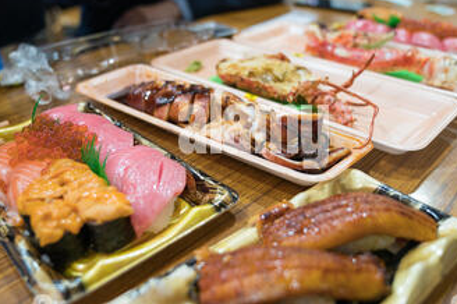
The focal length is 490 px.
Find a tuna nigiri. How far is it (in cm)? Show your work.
Location: (146, 184)
Edges: (128, 148), (166, 225)
Size in the image = sqrt((166 - 128)**2 + (225 - 148)**2) = 86 px
Physical size ~ 4.4 cm
Distance from the camera = focal length * physical size / size in the image = 490 * 4.4 / 86 = 25.1 cm
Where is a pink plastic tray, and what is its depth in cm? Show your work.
Location: (389, 92)
Edges: (155, 59), (447, 123)
Size in the image = sqrt((447 - 155)**2 + (123 - 59)**2) = 299 px
Physical size ~ 22.3 cm
Distance from the camera = focal length * physical size / size in the image = 490 * 22.3 / 299 = 36.5 cm
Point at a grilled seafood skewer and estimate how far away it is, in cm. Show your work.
Location: (241, 124)
Edges: (130, 91), (347, 155)
Size in the image = sqrt((347 - 130)**2 + (155 - 91)**2) = 226 px
Physical size ~ 14.4 cm
Distance from the camera = focal length * physical size / size in the image = 490 * 14.4 / 226 = 31.2 cm
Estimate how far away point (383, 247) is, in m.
0.22
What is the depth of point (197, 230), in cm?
24.7
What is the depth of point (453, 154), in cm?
31.3
